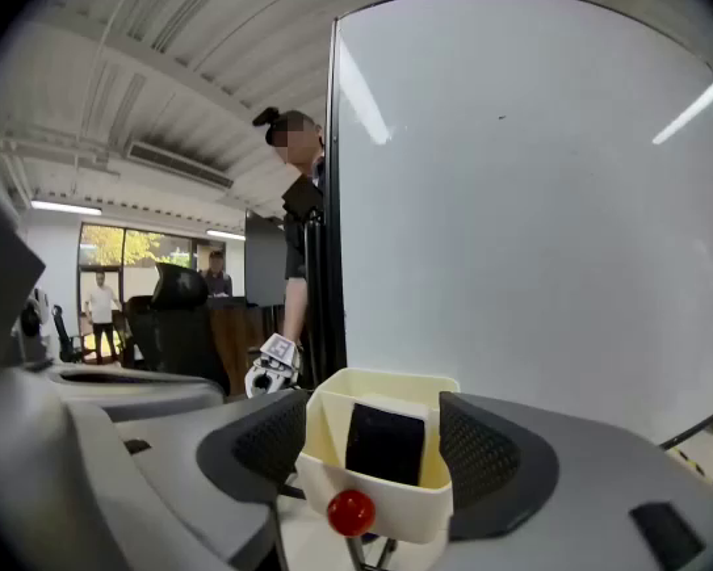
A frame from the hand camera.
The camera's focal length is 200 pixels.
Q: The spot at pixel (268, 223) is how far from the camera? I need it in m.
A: 1.380 meters
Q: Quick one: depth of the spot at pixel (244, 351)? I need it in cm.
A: 130.5 centimeters
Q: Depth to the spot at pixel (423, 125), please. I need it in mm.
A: 178 millimeters
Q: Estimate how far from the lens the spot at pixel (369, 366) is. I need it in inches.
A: 7.8 inches
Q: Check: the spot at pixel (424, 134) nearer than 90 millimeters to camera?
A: no
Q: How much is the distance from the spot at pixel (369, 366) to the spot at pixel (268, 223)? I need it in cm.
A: 145.9 centimeters
